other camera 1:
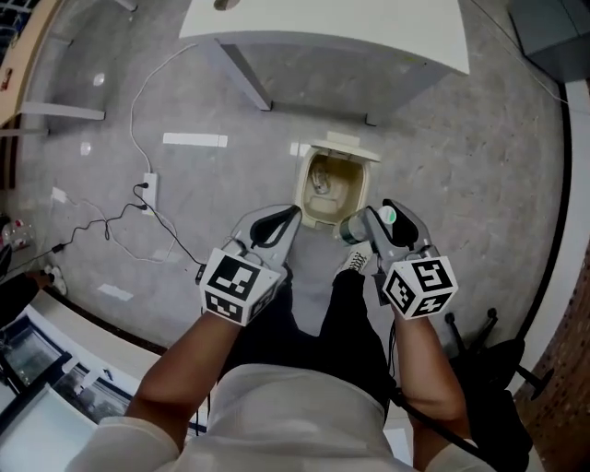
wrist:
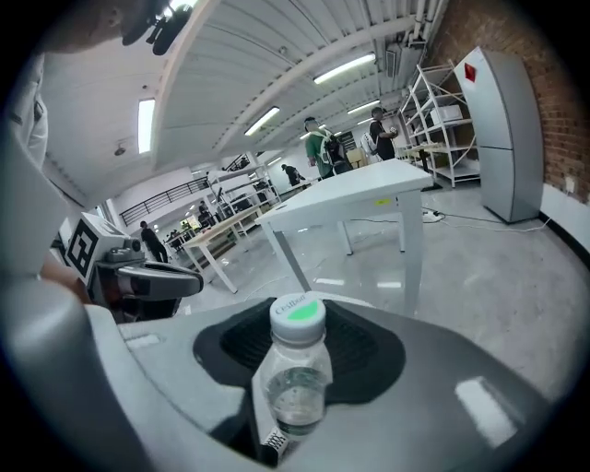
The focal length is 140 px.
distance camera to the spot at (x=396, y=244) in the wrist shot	1.1 m
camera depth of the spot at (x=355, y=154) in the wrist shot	4.2 m
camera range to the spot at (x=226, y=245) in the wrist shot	3.4 m
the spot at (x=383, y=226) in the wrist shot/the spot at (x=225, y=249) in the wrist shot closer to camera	The spot at (x=383, y=226) in the wrist shot
